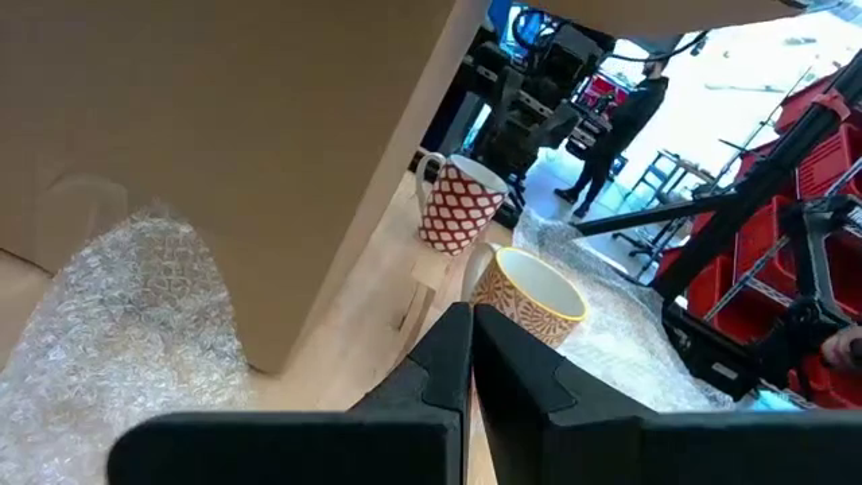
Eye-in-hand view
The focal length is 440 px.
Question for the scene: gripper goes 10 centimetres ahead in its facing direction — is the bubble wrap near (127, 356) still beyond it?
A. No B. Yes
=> A. No
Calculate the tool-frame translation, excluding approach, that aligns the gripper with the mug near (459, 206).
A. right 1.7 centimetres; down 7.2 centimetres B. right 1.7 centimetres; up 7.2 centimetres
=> A. right 1.7 centimetres; down 7.2 centimetres
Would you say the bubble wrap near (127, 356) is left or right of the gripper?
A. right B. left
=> B. left
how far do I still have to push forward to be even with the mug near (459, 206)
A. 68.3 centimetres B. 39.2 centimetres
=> B. 39.2 centimetres
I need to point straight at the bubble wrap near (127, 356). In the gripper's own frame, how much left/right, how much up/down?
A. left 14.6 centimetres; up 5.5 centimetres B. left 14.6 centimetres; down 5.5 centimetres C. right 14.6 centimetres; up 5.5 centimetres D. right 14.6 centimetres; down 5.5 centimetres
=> B. left 14.6 centimetres; down 5.5 centimetres
